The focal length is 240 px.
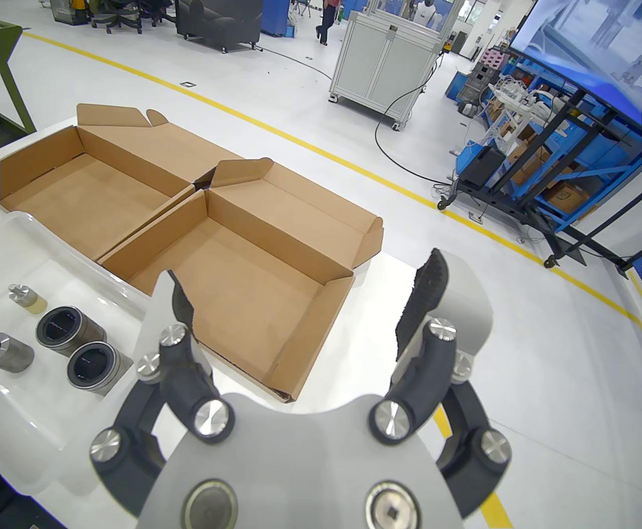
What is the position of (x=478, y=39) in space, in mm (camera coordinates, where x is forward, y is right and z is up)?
(5367, 4024, 5239)

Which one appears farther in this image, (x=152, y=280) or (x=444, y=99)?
(x=444, y=99)

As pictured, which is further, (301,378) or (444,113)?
(444,113)

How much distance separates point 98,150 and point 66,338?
43.6 centimetres

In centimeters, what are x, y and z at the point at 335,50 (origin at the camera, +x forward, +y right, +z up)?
(507.0, 47.5, 444.1)

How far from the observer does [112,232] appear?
0.43 metres

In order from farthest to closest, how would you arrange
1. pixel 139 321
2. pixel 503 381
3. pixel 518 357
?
1. pixel 518 357
2. pixel 503 381
3. pixel 139 321

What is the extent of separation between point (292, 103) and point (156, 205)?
2.57m

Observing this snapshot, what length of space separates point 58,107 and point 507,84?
375.8 centimetres

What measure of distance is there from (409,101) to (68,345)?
3.24 metres

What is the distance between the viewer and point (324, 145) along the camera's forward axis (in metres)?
2.13

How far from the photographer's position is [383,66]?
2.49 metres

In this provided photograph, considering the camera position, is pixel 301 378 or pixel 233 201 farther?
pixel 233 201

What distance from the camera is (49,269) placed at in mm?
364

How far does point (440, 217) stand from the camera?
6.202 feet

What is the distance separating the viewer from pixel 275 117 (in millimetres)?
2212

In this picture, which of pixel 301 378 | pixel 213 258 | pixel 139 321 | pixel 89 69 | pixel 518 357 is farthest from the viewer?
pixel 89 69

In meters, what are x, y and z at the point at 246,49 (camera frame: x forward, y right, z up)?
(3.522, -1.025, 3.115)

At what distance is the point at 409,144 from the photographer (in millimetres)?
2640

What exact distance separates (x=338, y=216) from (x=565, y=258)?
8.832ft

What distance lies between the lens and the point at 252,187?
55.2cm

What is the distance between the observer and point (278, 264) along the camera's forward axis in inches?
18.53

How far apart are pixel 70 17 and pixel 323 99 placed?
3.52m
